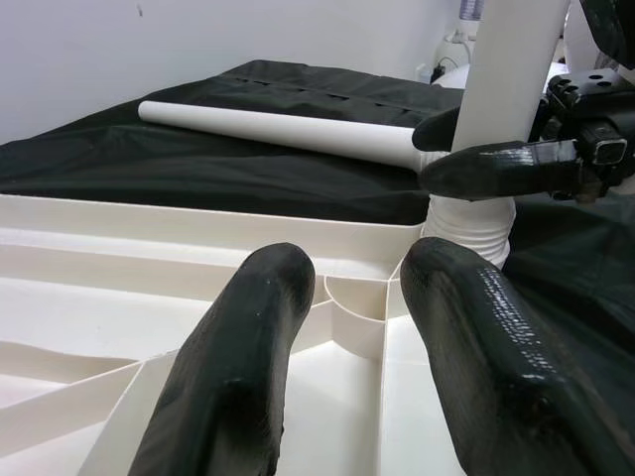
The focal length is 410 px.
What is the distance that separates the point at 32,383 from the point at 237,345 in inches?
8.16

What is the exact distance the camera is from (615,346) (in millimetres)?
222

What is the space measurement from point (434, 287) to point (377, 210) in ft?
0.768

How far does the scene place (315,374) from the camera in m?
0.206

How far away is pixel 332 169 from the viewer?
0.360 m

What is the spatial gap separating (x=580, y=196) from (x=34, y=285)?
1.053 feet

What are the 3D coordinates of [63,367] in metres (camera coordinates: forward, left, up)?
(0.208, 0.135, -0.070)

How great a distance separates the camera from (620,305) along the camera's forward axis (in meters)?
0.241

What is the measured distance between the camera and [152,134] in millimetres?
425

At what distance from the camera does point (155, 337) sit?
8.75 inches

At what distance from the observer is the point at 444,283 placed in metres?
0.075

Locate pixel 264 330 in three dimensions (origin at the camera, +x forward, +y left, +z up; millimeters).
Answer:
(63, 9, -15)

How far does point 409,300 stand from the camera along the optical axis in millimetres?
96

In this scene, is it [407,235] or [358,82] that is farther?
[358,82]

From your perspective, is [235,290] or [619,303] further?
[619,303]

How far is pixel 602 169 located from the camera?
17.9cm

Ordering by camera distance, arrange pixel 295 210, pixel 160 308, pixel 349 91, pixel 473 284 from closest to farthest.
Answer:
pixel 473 284
pixel 160 308
pixel 295 210
pixel 349 91

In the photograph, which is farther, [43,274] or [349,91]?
[349,91]

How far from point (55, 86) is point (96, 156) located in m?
0.110

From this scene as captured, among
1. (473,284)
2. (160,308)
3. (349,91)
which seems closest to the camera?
(473,284)

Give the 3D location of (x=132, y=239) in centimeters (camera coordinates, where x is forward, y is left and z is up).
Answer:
(28.7, 13.7, -0.4)

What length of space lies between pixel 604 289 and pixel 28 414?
315mm
